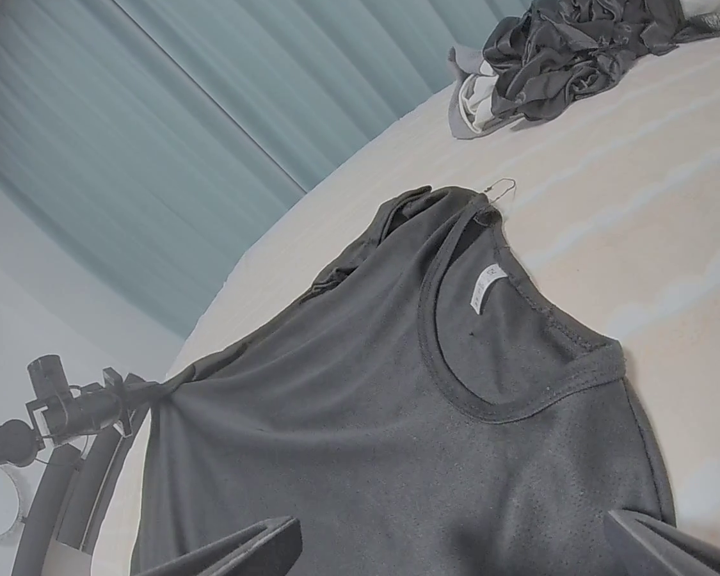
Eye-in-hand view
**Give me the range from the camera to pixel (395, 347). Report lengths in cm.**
21.7

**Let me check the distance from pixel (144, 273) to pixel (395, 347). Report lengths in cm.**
257.9

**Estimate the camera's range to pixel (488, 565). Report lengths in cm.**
8.5

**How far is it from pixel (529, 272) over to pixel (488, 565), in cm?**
15.6

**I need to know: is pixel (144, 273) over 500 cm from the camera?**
No

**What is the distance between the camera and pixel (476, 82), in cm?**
39.2

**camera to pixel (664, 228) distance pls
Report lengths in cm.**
12.7

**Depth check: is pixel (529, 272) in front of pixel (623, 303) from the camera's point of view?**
No

